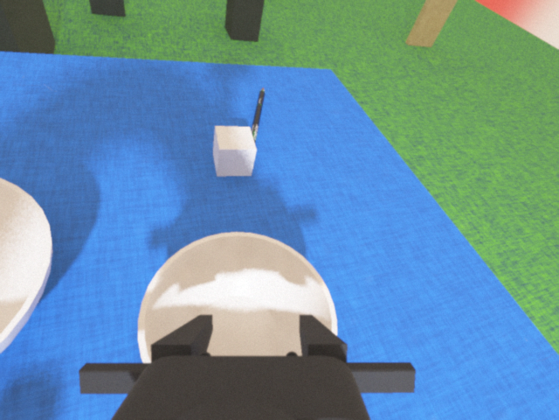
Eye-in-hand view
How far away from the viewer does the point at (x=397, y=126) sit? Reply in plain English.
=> Roughly 1.70 meters.
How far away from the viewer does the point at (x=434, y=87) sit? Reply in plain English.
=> Roughly 2.15 meters.
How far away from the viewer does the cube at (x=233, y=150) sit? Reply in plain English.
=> Roughly 0.29 meters.
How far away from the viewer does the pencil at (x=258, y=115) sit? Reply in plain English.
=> Roughly 0.38 meters.
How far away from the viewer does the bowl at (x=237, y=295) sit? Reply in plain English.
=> Roughly 0.23 meters.
